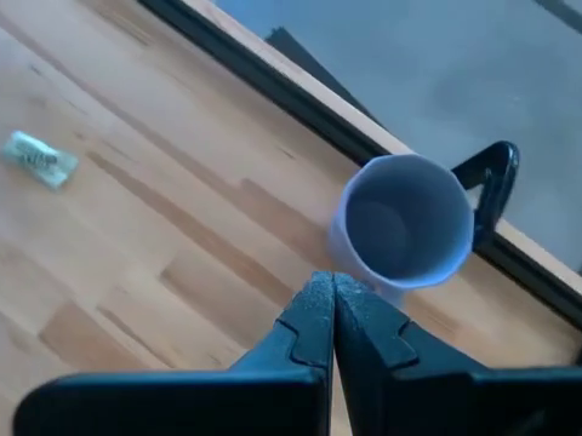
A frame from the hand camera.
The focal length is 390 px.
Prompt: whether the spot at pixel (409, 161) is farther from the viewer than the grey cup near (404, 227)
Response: No

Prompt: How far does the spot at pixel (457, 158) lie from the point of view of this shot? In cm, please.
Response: 124.0 centimetres

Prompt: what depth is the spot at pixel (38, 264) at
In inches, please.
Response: 12.6 inches

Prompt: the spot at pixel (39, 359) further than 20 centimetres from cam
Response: Yes

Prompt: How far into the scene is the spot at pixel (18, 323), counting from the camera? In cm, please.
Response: 31.1 centimetres

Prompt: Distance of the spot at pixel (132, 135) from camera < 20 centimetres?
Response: No

